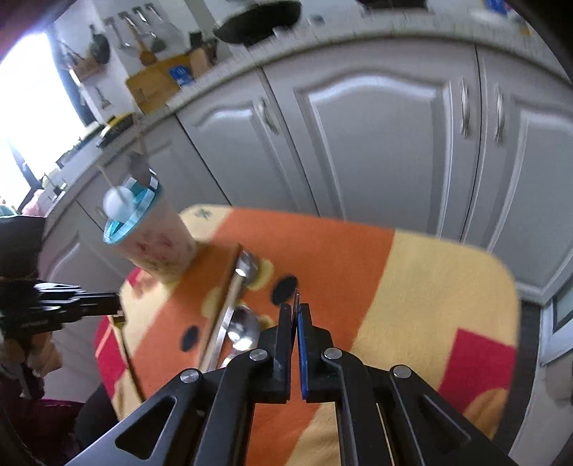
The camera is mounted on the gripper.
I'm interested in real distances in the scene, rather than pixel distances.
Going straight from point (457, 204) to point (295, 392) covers 501 mm.
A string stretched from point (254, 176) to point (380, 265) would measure 616 mm.
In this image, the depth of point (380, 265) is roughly 207 mm.
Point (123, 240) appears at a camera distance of 224 mm.
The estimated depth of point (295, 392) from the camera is 158 mm.
